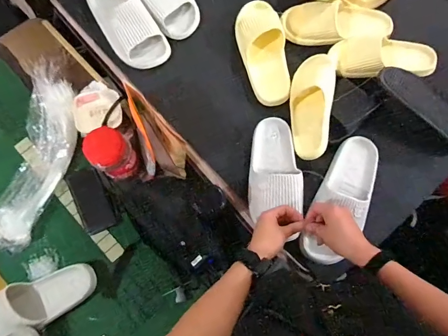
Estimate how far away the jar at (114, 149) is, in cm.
79.9
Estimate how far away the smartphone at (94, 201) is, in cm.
83.7
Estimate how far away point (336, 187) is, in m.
0.685
